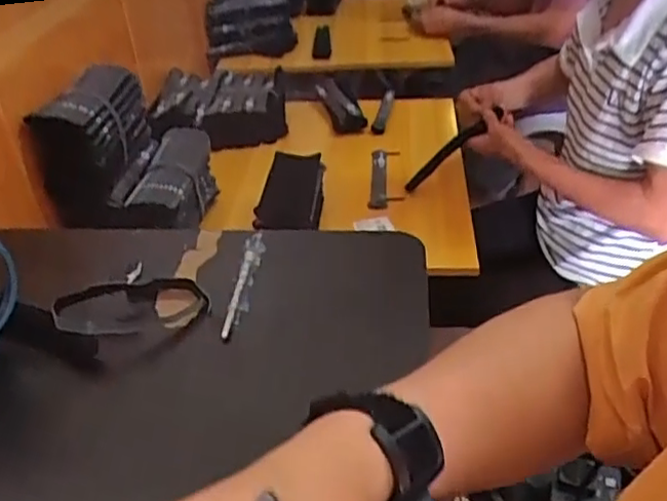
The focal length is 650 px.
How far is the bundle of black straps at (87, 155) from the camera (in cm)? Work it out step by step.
Edges: (93, 64), (92, 226)
Physical size: about 22.7 cm
Size in pixels = sqrt((93 - 92)^2 + (226 - 64)^2) = 162 px
Distance from the camera = focal length * physical size / size in pixels = 650 * 22.7 / 162 = 91.1 cm
